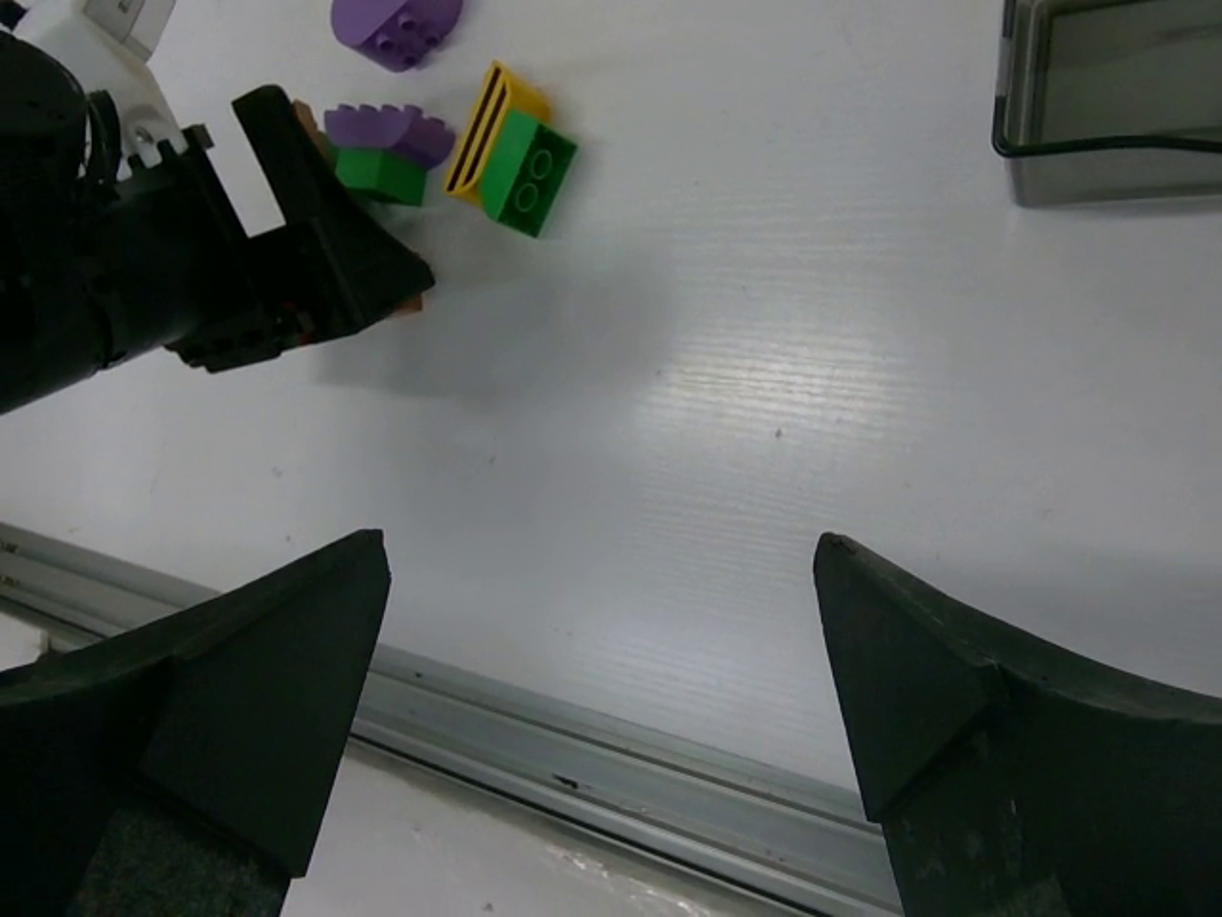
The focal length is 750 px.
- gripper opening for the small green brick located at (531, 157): 4 centimetres
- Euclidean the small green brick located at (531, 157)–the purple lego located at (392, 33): 12 centimetres
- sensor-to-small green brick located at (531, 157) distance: 33 centimetres
